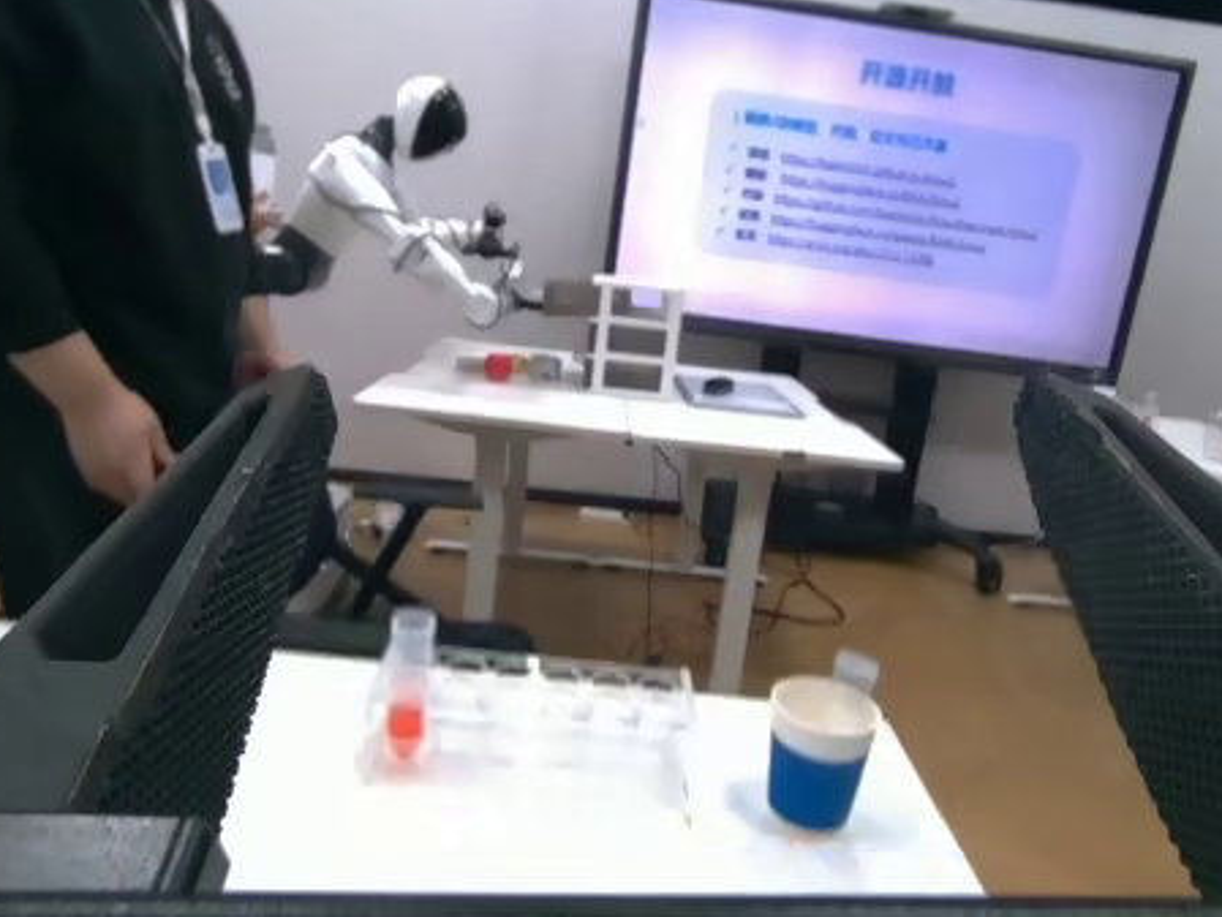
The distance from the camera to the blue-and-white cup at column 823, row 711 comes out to 25 inches.
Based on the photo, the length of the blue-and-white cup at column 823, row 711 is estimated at 4 inches.
